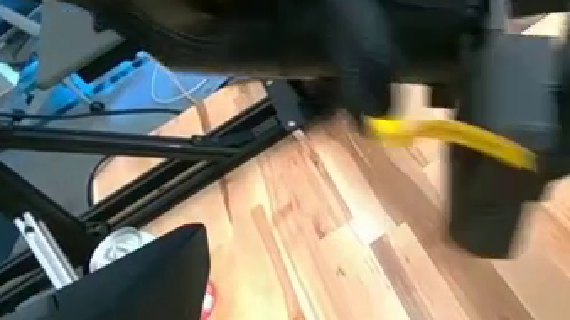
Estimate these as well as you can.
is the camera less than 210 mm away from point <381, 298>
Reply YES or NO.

NO.

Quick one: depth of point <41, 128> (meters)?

0.642 m.

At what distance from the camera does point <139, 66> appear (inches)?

118.8 in.

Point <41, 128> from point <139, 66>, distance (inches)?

97.2 in.

